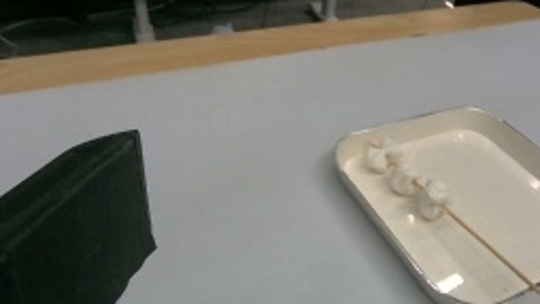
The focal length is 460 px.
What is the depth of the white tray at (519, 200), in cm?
32.1
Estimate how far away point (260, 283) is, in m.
0.25
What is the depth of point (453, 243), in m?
0.28
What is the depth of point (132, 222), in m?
0.09
